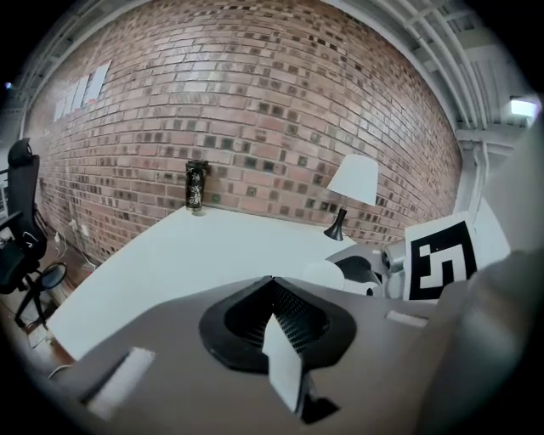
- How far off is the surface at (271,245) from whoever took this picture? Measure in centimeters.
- 39.9 cm
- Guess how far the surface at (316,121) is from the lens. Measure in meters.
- 0.495 m
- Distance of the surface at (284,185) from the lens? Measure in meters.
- 0.580 m
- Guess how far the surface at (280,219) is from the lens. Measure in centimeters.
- 63.4 cm
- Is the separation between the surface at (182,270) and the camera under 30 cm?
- Yes
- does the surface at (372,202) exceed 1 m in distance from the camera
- No
